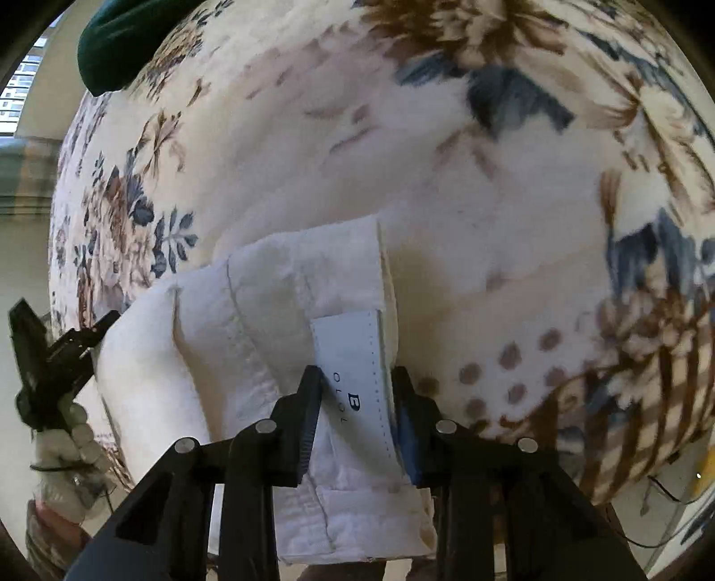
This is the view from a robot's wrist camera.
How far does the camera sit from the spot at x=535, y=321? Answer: The camera is separated from the spot at x=535, y=321 by 4.0 in.
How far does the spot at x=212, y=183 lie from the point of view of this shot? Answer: The camera sees the spot at x=212, y=183 at a depth of 6.6 in.
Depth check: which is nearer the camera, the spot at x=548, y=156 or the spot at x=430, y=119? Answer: For the spot at x=548, y=156 versus the spot at x=430, y=119, closer to the camera is the spot at x=548, y=156.
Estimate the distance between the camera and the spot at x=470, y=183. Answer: The spot at x=470, y=183 appears at a camera distance of 4.2 in.
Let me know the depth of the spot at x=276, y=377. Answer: The distance from the camera to the spot at x=276, y=377 comes out to 5.4 in.
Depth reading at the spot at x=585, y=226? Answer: The spot at x=585, y=226 lies at roughly 3.5 in from the camera.
